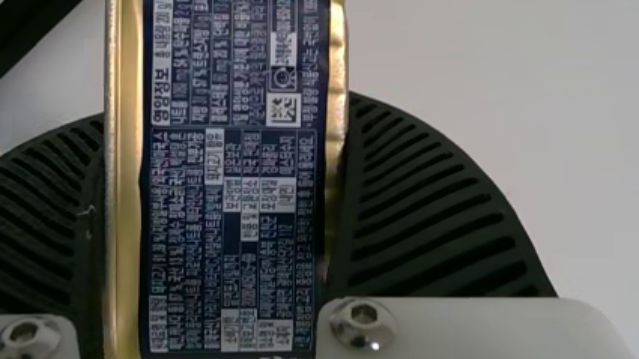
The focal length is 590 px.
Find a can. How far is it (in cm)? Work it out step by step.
Pixel: (227, 42)
Opposite edges: (105, 159), (339, 160)
Span in the image = sqrt((339 - 105)^2 + (160 - 159)^2) = 234 px
Real span: about 4.4 cm
Depth = focal length * real span / span in the image = 590 * 4.4 / 234 = 11.1 cm
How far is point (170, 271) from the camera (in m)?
0.110
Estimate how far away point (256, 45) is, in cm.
11.0
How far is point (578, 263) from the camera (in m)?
0.582
